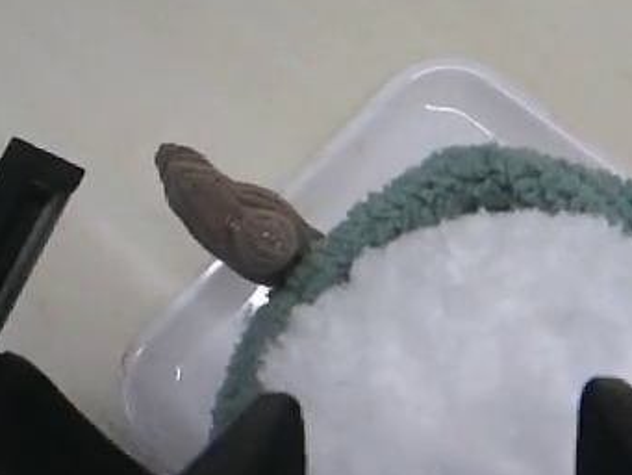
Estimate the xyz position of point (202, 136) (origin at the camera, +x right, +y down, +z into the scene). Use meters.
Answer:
(-0.048, -0.043, 0.397)

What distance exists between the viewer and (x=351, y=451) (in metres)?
0.160

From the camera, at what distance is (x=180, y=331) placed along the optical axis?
0.361 meters

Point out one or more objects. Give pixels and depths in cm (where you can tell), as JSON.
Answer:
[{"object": "small fluffy white plush snowman", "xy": [499, 370], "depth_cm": 15.8}, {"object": "long rope-like scarf", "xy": [536, 173]}]

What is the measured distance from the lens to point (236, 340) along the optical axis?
35.9 centimetres

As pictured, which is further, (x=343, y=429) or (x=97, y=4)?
(x=97, y=4)

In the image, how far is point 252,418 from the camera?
0.351 ft

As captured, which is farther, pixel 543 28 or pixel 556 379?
pixel 543 28

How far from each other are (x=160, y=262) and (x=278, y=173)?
0.198ft

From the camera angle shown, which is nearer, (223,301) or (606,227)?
(606,227)

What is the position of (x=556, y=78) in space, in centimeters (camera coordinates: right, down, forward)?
(10.3, -6.8, 38.3)

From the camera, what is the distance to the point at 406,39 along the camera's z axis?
1.311 ft

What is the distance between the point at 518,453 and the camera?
15.5 centimetres

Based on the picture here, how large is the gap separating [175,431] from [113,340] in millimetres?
46

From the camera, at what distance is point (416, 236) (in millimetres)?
167

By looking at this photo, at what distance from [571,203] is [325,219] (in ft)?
0.705

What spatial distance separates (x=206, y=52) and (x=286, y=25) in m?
0.037

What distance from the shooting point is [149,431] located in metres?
0.350
